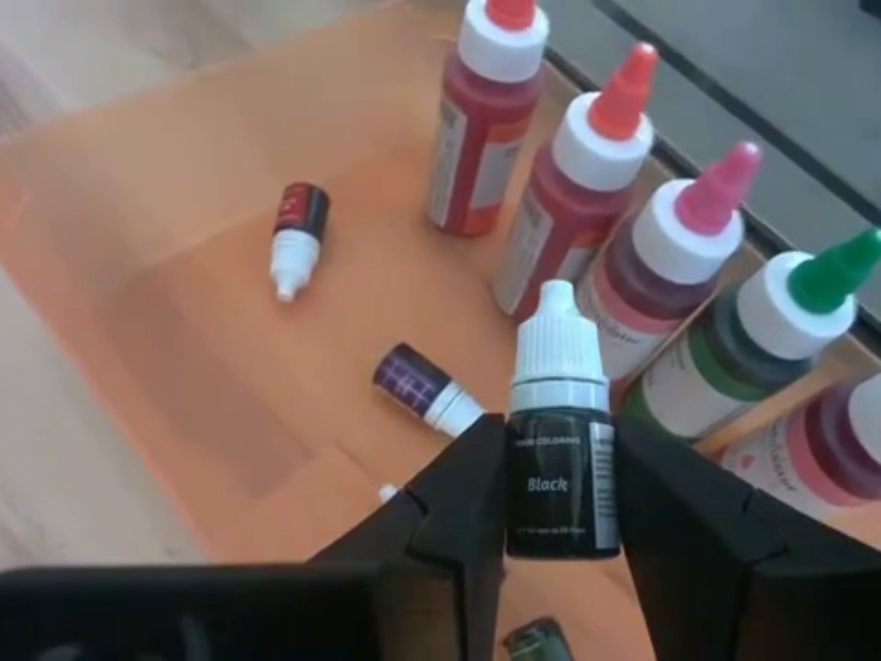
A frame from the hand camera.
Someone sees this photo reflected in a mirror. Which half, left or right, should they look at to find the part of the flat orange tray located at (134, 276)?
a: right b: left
a
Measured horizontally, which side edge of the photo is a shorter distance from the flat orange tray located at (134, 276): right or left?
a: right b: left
b
